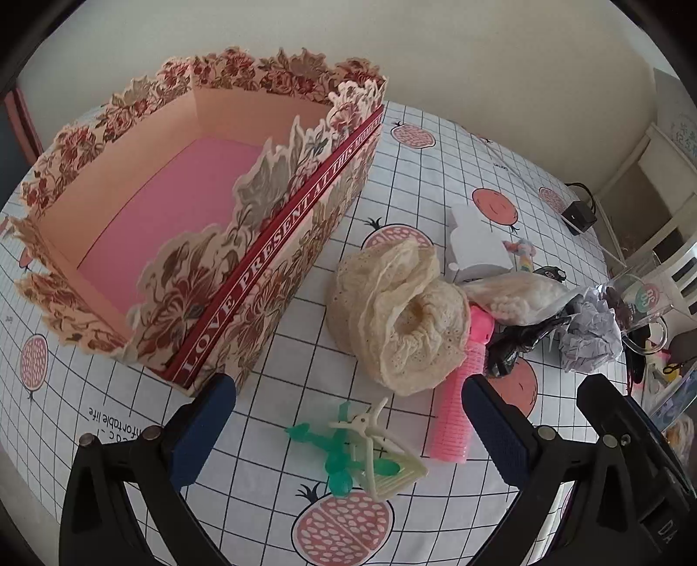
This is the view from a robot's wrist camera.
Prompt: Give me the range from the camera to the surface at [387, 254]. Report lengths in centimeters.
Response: 14.5 cm.

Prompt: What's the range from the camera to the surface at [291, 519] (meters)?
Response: 0.121 m.

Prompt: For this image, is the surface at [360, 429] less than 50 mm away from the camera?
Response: No.

